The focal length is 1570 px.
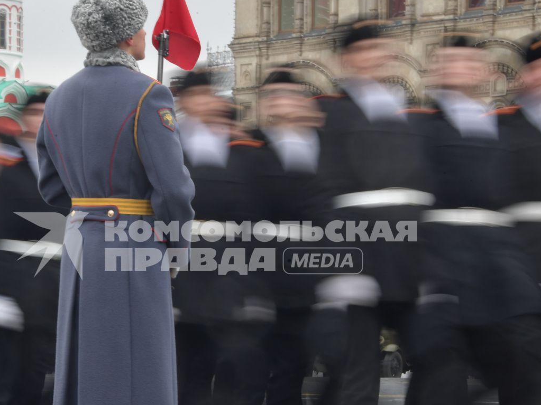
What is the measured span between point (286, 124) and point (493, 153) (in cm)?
102

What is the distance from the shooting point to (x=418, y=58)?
42.9 meters

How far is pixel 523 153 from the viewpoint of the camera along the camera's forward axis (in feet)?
24.3

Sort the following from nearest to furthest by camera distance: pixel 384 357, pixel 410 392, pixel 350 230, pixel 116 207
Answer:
pixel 116 207 < pixel 350 230 < pixel 410 392 < pixel 384 357

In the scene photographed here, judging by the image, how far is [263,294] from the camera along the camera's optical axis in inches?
305

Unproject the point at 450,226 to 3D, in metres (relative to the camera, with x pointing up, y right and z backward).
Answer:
(-0.11, 0.82, -7.14)

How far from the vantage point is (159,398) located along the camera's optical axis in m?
5.83

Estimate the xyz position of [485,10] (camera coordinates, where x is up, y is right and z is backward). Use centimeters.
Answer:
(514, 574, -4243)

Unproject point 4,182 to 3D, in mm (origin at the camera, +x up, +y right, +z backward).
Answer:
(103, -1354, -7963)

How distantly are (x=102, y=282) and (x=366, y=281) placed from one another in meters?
1.70

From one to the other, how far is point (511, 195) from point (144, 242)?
225 centimetres

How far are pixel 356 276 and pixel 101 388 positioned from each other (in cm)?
175

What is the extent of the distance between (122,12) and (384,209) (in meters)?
1.75

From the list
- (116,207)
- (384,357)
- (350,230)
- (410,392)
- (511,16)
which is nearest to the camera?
(116,207)

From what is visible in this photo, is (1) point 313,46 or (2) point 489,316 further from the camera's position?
(1) point 313,46

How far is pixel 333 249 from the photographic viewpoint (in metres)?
7.40

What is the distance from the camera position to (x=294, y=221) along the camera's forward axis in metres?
7.74

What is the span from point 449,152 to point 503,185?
0.98 feet

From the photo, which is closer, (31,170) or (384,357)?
(31,170)

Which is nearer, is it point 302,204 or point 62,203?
point 62,203

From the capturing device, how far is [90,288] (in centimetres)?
582

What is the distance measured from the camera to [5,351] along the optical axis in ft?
26.1

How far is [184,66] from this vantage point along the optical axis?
45.1ft
